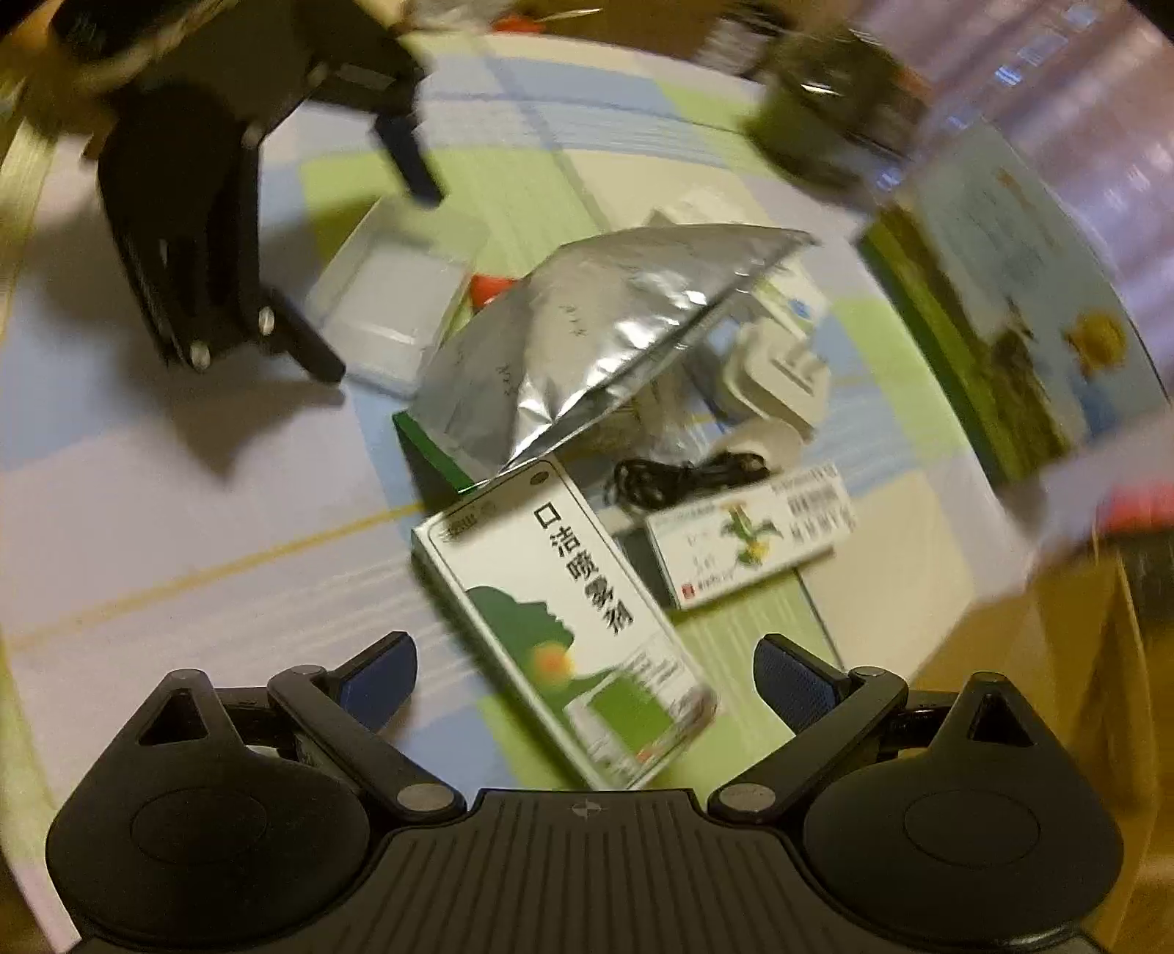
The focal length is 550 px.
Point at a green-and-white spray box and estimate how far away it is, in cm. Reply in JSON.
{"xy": [558, 608], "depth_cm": 18.7}
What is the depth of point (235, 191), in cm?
11.3
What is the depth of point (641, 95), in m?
0.428
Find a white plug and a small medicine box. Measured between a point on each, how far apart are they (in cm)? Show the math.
White plug: pixel (778, 373), depth ≈ 29.4 cm
Small medicine box: pixel (749, 544), depth ≈ 24.2 cm
Difference across the image ≈ 9.9 cm
Depth difference = 29.4 - 24.2 = 5.2 cm
Straight-line distance = √(difference across the image² + depth difference²) = √(9.9² + 5.2²) = 11.2 cm
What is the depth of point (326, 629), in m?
0.179
